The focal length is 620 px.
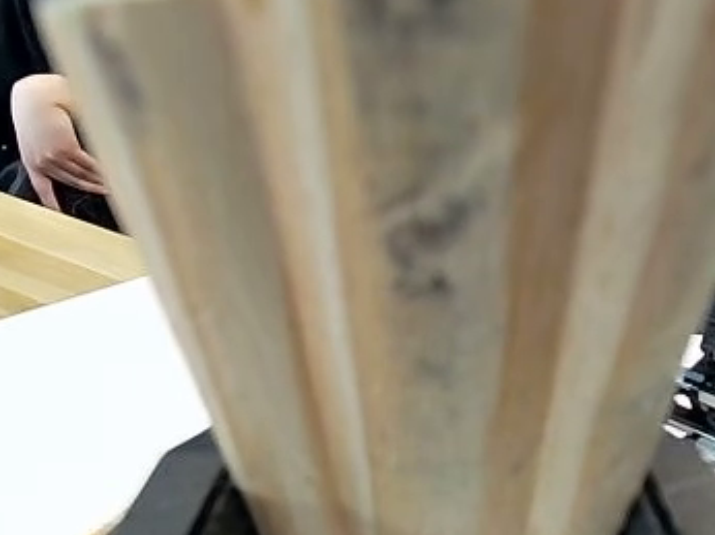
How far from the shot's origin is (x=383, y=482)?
0.058 meters

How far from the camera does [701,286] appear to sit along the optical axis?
0.161ft

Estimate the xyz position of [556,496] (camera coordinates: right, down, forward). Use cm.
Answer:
(2.0, 2.3, 5.8)

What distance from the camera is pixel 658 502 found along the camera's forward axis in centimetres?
6.1

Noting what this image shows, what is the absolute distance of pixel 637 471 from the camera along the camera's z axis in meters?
0.061

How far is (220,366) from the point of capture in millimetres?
59

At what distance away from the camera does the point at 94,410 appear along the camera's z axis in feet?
1.312

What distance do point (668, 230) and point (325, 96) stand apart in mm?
26

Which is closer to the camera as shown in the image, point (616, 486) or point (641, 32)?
point (641, 32)

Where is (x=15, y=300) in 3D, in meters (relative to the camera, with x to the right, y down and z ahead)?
(-0.280, 0.030, 0.549)

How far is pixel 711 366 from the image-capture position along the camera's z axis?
0.272 m

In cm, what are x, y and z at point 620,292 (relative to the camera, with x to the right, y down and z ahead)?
(2.1, 0.2, 4.7)

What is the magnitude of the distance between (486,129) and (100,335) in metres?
0.495

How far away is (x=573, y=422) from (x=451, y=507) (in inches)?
0.58

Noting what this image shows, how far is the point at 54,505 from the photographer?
323 millimetres

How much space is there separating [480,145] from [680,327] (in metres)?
0.025

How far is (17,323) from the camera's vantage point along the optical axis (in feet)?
1.610

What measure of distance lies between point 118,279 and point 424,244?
0.611 meters
